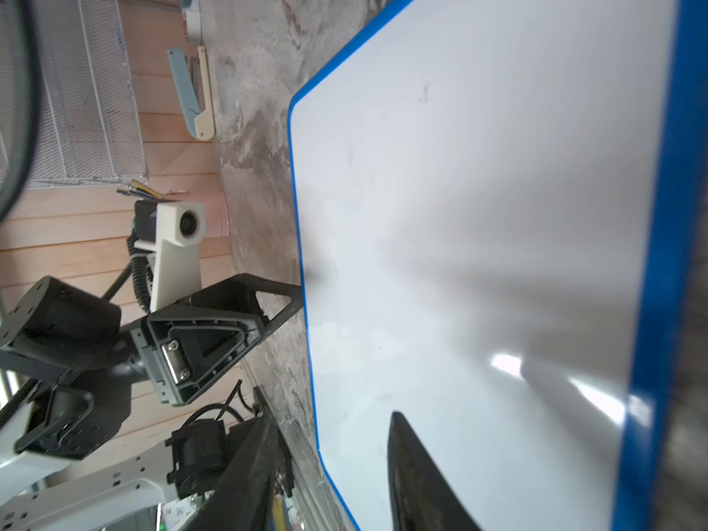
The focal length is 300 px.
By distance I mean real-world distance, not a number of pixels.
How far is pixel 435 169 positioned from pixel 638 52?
0.059m

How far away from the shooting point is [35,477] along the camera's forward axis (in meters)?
0.225

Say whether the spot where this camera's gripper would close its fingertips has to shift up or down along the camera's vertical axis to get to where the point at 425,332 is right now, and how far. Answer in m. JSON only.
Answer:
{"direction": "up", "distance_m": 0.021}

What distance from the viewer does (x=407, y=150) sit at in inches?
5.03

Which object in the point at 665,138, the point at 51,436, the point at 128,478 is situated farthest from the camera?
the point at 128,478

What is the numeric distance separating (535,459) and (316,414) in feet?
0.787

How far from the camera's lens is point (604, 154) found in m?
0.073

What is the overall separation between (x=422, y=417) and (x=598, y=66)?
0.139 meters

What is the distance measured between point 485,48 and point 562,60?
0.078 ft

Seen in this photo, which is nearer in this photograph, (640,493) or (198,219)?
(640,493)

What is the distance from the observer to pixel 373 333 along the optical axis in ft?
0.584

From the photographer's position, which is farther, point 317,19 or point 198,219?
point 198,219

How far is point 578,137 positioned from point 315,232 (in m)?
0.173

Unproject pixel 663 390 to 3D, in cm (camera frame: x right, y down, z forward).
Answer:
(6.9, 2.6, 7.2)

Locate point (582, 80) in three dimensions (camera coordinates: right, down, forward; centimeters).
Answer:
(5.4, -4.1, 7.4)

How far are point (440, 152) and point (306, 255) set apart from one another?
0.523 feet

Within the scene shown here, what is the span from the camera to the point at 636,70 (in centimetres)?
6.6

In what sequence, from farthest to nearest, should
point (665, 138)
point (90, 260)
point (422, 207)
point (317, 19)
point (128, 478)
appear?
point (90, 260) → point (128, 478) → point (317, 19) → point (422, 207) → point (665, 138)

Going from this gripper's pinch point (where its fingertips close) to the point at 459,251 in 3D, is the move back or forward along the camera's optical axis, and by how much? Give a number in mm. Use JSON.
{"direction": "forward", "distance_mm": 19}

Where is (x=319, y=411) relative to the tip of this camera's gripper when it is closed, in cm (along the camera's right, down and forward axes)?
(-2.9, 8.4, 19.6)

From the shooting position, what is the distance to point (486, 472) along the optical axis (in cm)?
12.1

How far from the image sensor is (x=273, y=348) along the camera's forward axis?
436 mm

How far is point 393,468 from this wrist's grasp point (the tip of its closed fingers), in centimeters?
2.0

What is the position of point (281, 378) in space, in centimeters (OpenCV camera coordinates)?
(-10.5, 14.9, 41.6)

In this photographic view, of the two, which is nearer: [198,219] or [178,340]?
[178,340]

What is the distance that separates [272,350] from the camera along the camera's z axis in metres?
0.438

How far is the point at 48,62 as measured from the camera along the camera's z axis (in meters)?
0.440
